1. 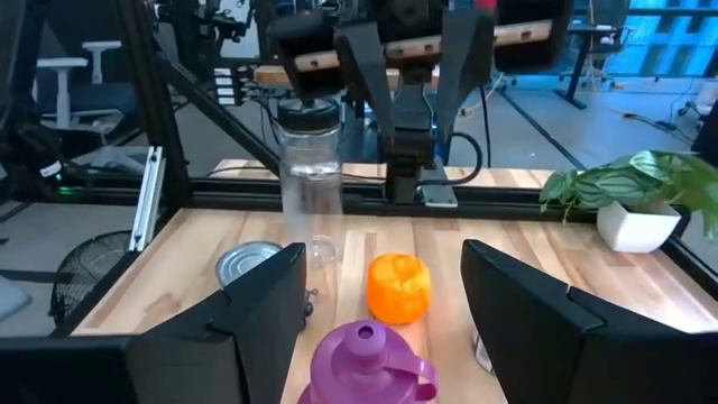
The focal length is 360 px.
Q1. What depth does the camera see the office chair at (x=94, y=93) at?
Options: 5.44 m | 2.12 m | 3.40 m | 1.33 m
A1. 2.12 m

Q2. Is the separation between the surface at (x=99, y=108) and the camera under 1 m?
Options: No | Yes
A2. No

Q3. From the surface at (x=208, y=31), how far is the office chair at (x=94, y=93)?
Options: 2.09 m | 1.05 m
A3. 1.05 m

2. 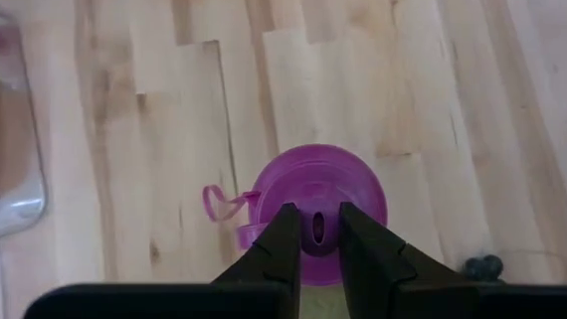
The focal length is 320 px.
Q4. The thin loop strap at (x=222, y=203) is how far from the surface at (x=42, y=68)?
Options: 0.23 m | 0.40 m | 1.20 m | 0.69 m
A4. 0.23 m

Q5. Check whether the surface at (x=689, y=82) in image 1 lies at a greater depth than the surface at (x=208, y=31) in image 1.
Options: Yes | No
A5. Yes

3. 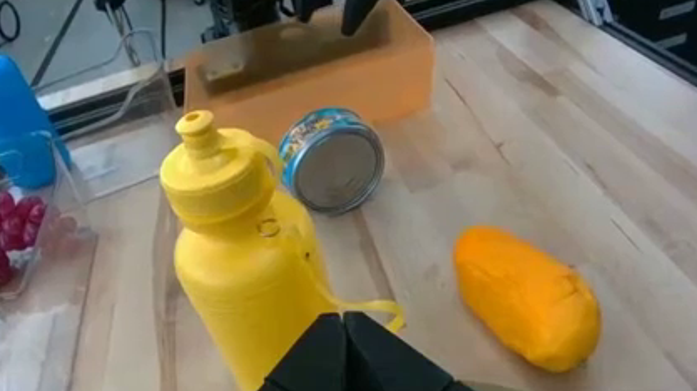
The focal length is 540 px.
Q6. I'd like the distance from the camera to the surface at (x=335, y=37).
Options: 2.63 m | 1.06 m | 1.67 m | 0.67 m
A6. 0.67 m

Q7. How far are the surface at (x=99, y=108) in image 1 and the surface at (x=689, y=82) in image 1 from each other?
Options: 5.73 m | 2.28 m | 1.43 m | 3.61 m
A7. 5.73 m

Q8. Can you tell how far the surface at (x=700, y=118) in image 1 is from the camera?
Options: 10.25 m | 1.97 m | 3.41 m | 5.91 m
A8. 3.41 m

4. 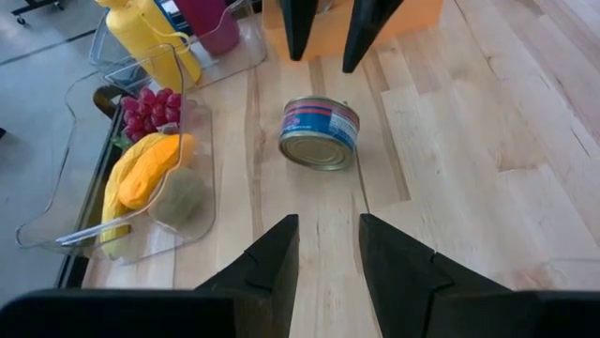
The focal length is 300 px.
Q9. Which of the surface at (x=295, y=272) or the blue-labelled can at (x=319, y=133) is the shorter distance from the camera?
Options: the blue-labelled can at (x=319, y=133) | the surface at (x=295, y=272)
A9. the surface at (x=295, y=272)

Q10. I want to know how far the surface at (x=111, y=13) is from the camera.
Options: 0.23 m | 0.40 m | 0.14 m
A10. 0.40 m

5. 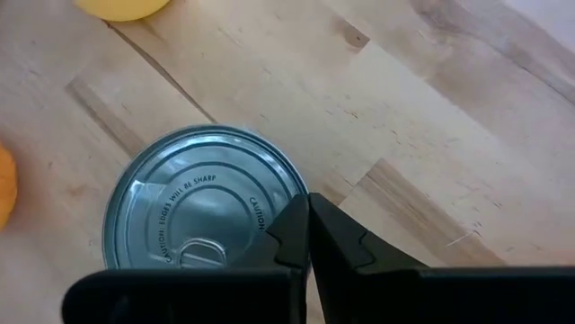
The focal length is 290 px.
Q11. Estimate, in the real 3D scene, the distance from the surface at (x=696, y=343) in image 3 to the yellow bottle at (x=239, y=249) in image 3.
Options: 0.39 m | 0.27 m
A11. 0.27 m

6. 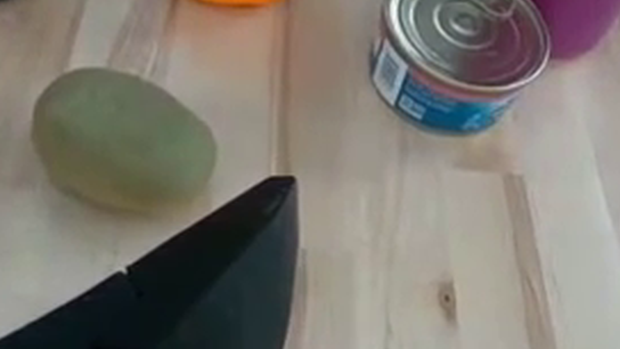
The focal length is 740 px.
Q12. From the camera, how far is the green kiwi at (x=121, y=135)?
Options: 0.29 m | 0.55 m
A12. 0.29 m

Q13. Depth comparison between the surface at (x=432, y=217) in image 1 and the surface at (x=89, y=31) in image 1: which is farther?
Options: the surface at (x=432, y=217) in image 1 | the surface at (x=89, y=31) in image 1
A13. the surface at (x=89, y=31) in image 1

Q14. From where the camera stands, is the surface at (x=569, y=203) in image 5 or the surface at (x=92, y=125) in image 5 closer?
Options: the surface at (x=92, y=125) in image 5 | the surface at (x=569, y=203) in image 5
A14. the surface at (x=569, y=203) in image 5

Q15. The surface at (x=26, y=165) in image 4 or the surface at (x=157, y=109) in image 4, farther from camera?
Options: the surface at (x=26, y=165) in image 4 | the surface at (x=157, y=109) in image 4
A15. the surface at (x=26, y=165) in image 4

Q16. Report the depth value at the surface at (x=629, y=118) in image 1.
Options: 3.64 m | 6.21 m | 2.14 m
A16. 3.64 m

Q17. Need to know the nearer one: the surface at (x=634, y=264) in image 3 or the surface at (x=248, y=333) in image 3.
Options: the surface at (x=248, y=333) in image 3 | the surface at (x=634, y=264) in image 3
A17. the surface at (x=248, y=333) in image 3

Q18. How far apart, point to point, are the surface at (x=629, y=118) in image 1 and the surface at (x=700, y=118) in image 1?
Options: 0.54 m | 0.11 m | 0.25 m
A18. 0.54 m

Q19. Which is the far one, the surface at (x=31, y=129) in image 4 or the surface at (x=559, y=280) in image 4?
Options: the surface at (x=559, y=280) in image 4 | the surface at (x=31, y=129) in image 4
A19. the surface at (x=31, y=129) in image 4

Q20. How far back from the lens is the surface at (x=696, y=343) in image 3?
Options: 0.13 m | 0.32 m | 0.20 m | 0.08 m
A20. 0.32 m

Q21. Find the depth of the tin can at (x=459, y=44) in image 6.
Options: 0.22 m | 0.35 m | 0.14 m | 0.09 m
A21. 0.35 m

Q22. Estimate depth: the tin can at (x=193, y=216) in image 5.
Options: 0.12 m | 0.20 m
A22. 0.12 m

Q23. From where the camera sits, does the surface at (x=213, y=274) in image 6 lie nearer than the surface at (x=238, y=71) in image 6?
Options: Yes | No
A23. Yes

